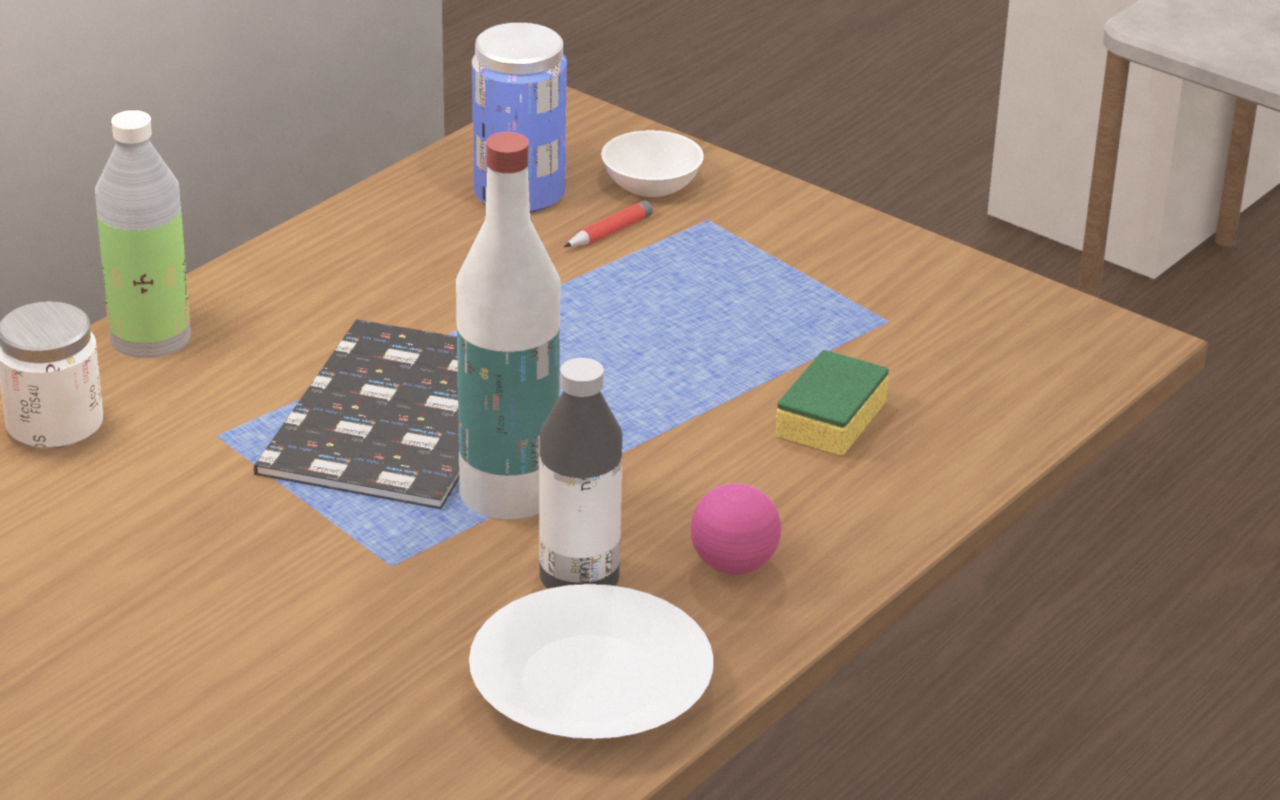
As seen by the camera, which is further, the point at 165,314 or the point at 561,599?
the point at 165,314

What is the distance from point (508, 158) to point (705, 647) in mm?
369

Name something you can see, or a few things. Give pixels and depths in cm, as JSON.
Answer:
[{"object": "jar", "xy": [522, 104], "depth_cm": 243.9}, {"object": "bottle", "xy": [142, 245], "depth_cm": 223.8}]

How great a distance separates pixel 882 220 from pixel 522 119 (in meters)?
0.34

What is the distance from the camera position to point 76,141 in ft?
8.08

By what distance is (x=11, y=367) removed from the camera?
7.035 ft

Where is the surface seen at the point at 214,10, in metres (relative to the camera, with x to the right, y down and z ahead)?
(-0.384, -0.352, 2.541)

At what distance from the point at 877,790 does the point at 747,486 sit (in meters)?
0.91

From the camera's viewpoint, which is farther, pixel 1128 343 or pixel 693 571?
pixel 1128 343

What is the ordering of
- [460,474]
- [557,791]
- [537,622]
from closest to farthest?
[557,791]
[537,622]
[460,474]

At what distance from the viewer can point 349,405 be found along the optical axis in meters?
2.23

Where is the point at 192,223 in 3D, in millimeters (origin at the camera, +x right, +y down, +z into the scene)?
(-417, -164, 2623)

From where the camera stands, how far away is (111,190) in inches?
87.44

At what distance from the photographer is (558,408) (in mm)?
1976

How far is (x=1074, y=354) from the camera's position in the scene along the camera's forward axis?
2331 mm

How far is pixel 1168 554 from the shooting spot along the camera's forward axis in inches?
127.05

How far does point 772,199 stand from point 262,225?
510 mm

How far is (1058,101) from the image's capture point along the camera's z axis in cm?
370.8
